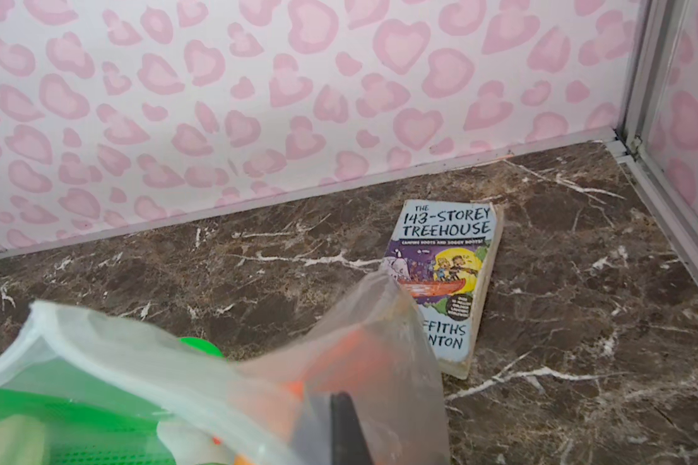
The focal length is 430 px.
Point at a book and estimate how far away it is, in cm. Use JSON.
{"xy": [438, 257], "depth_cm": 51.2}
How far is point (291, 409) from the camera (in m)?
0.08
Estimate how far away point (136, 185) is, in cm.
74.0
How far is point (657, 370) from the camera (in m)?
0.40
